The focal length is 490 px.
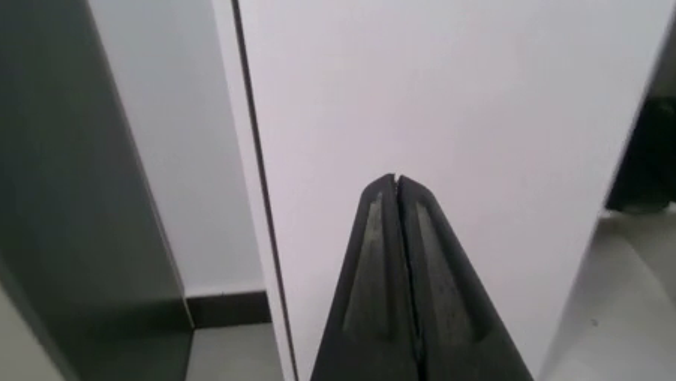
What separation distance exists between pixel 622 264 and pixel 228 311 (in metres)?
0.598

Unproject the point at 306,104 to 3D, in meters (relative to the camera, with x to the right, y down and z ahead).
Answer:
(-0.019, -0.052, 0.302)

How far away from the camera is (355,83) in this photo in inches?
11.66

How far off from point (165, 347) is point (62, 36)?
40.7cm

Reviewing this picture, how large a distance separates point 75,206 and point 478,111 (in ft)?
1.227

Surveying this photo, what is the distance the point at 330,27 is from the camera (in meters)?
0.277

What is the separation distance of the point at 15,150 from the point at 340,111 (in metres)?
0.260

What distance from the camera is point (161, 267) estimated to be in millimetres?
675

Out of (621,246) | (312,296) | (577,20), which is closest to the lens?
(577,20)

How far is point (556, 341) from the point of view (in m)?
0.578

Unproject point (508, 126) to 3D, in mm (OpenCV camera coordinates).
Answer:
(113, -42, 319)

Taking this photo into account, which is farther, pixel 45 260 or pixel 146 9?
pixel 146 9

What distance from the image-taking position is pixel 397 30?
28.0 centimetres

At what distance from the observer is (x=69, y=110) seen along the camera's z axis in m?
0.465

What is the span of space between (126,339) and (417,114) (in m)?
0.428

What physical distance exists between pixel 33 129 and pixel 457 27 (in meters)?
0.344

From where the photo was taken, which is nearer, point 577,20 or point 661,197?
point 577,20

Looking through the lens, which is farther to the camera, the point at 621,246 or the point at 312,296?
the point at 621,246

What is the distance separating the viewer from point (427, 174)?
33.6 cm

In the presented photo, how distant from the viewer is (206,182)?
2.137 ft

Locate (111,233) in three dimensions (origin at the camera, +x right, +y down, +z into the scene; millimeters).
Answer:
(-243, 46, 530)

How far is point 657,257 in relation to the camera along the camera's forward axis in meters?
0.636

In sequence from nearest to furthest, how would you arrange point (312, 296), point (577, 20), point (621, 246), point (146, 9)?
1. point (577, 20)
2. point (312, 296)
3. point (146, 9)
4. point (621, 246)
